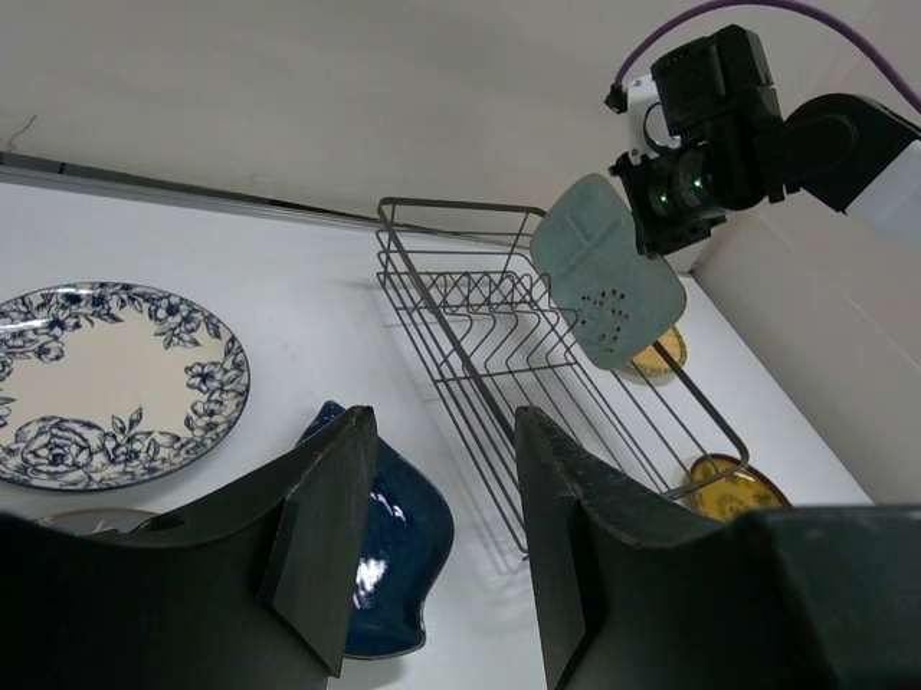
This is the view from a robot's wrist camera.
In this shot, the vertical image direction of the dark blue plate at pixel (x=410, y=525) with respect to the blue-floral white round plate at pixel (x=125, y=380) is down.
If the dark blue plate at pixel (x=410, y=525) were picked up and set down at the blue-floral white round plate at pixel (x=125, y=380), it would have traveled across the image to the left.
